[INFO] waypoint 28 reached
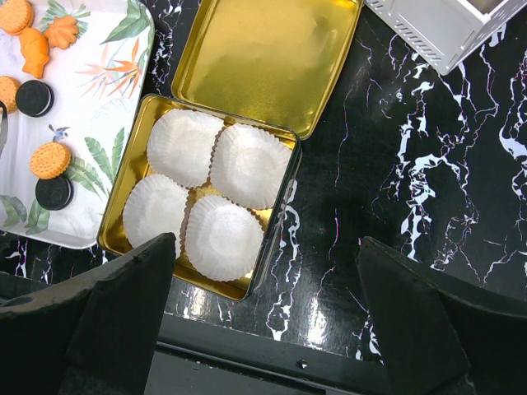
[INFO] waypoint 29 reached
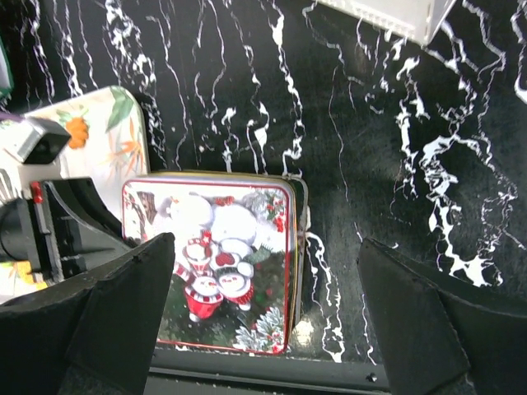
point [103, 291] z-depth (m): 0.086
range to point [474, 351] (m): 0.065
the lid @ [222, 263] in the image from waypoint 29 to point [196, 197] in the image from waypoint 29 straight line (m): 0.067
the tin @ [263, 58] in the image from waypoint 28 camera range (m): 0.360
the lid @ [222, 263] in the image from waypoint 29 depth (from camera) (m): 0.308
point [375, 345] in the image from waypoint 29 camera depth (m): 0.325
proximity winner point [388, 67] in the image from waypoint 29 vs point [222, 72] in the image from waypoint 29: point [388, 67] in the image from waypoint 29
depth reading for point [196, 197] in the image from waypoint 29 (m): 0.304
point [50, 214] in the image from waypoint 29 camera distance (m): 0.296
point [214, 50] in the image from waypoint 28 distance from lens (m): 0.373
